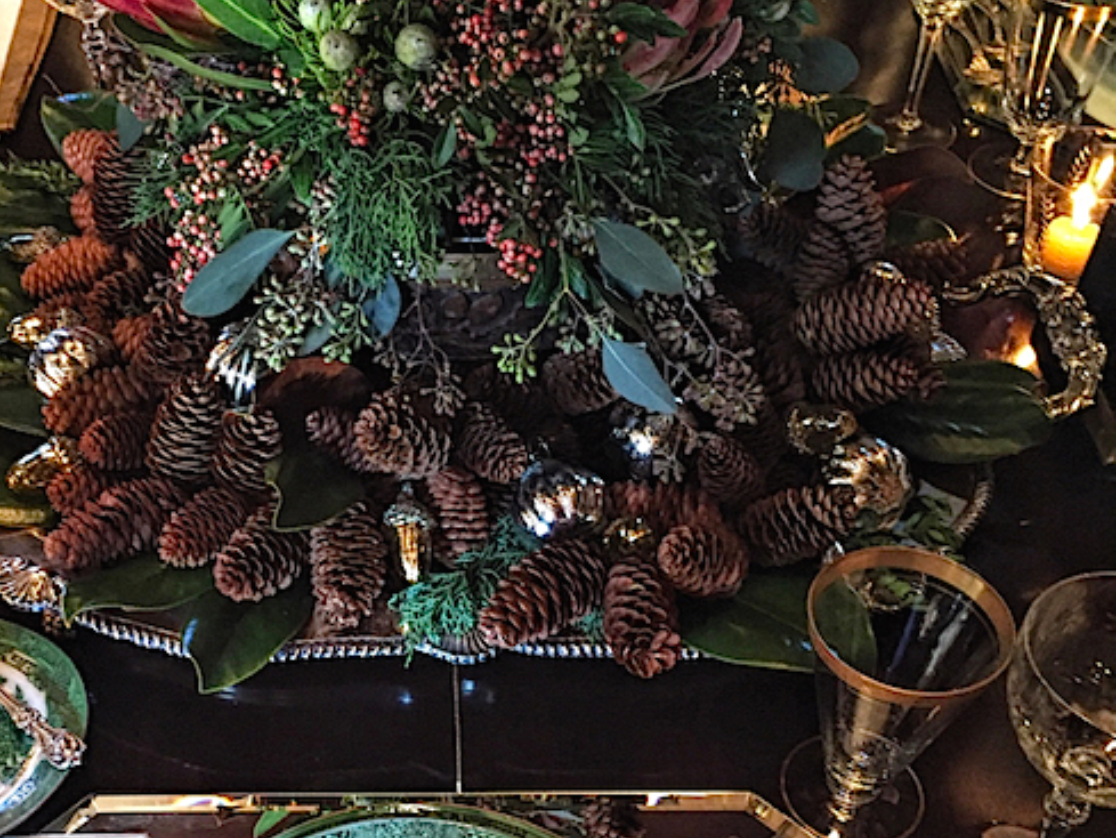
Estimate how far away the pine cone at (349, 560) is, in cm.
79.2
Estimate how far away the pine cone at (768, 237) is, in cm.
95.5
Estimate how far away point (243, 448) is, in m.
0.831
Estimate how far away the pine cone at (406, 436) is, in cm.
84.6
